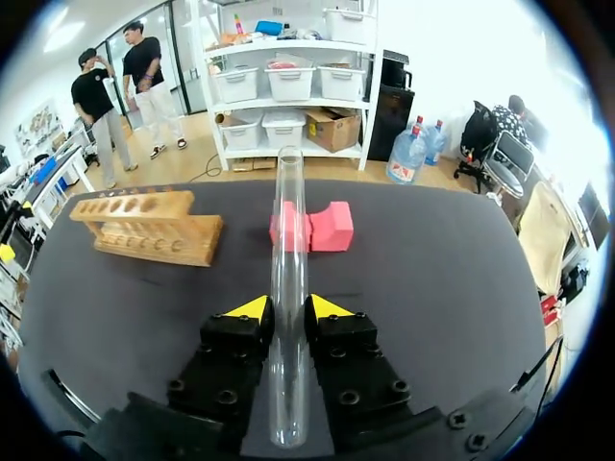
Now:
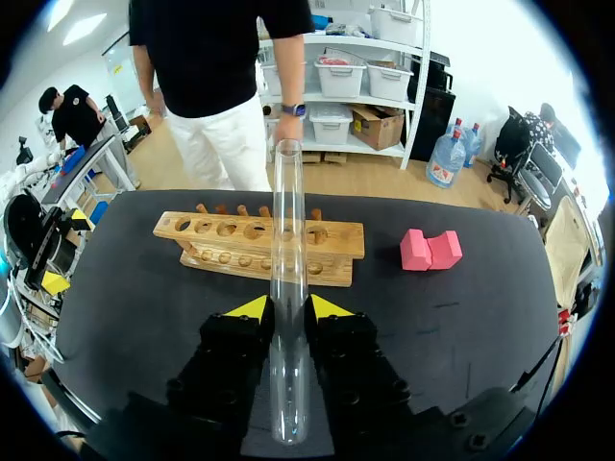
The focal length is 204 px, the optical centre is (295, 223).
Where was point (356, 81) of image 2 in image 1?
[305, 83]
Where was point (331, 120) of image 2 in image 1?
[283, 125]
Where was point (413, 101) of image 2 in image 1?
[367, 100]
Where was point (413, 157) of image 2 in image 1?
[372, 157]
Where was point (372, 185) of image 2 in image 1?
hidden
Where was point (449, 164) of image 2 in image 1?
[408, 161]
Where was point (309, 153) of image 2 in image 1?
[265, 159]
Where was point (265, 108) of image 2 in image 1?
[219, 116]
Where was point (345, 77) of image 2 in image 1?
[294, 80]
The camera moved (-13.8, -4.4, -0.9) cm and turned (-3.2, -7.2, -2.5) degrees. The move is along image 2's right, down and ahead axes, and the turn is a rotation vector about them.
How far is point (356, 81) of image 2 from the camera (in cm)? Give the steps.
Match in image 1: (305, 83)
Lens distortion: too large to triangulate
Depth ~ 96.5 cm
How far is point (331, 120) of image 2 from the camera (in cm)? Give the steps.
Match in image 1: (283, 125)
Lens distortion: too large to triangulate
Depth ~ 127.8 cm
